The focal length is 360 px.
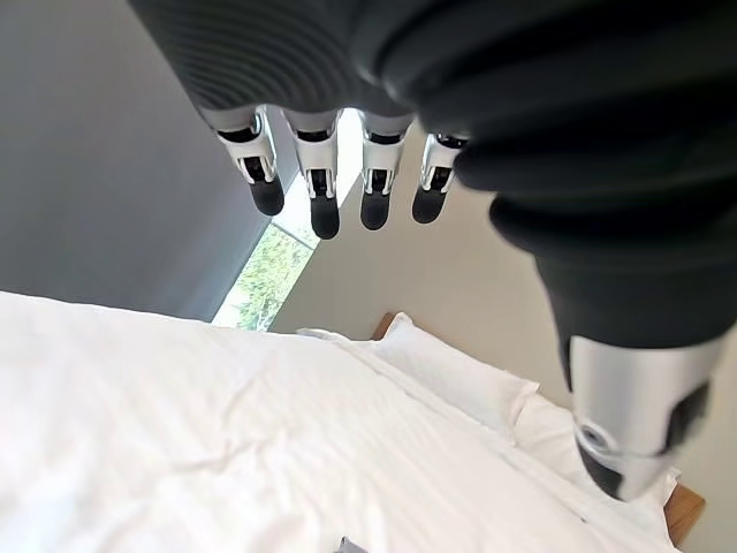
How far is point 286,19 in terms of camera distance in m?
0.07

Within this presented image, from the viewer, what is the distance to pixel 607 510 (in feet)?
3.06

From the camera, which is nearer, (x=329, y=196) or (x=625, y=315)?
(x=625, y=315)

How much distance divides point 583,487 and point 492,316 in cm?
69.7

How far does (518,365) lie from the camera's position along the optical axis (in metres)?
1.48

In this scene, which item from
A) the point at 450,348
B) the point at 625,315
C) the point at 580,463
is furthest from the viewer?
the point at 450,348

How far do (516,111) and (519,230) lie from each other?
3.1 cm

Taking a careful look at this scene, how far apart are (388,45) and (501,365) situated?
1572mm

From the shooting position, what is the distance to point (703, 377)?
0.287ft

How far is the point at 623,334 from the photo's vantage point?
0.278 feet

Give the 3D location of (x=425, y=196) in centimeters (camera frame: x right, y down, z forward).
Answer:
(2.6, -5.3, 18.9)

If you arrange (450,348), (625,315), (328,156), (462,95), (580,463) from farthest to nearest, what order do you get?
(450,348), (580,463), (328,156), (625,315), (462,95)

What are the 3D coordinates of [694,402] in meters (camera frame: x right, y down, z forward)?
(0.084, 0.028, 0.094)

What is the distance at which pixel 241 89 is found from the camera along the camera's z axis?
9.5cm

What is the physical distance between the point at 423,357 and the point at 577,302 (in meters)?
1.33

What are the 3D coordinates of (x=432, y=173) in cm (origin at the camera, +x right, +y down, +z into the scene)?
(2.7, -6.0, 17.6)

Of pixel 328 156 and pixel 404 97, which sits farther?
pixel 328 156

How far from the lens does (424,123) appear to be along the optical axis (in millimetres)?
73

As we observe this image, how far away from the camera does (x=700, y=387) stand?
0.09 meters

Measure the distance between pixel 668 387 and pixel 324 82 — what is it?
0.11m

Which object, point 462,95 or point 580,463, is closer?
point 462,95

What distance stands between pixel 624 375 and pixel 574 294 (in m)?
0.03

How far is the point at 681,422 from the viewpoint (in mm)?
97
